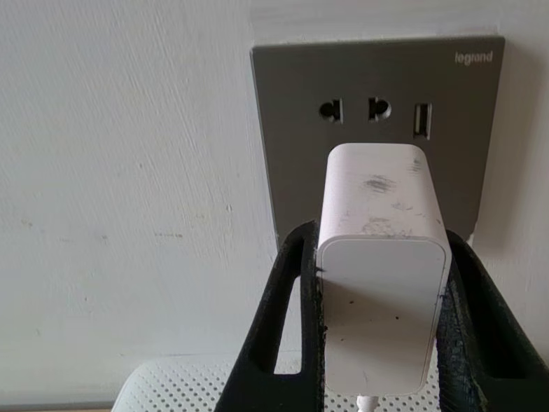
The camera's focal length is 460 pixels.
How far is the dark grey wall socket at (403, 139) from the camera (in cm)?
16.6
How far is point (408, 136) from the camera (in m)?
0.16
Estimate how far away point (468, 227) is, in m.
0.19
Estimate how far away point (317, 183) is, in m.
0.17
